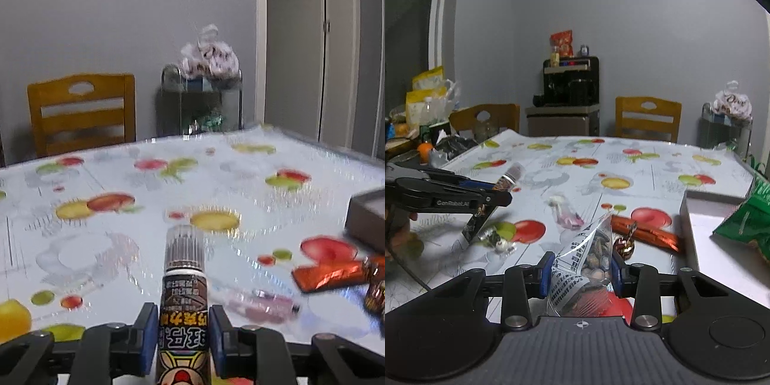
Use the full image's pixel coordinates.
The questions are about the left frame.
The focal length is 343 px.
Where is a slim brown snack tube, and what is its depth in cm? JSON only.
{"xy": [184, 272], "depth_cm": 15.8}
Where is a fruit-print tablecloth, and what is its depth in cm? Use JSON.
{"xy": [82, 244], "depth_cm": 33.8}
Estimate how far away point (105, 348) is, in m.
0.089
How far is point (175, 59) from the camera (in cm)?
147.3
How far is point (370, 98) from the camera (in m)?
2.209
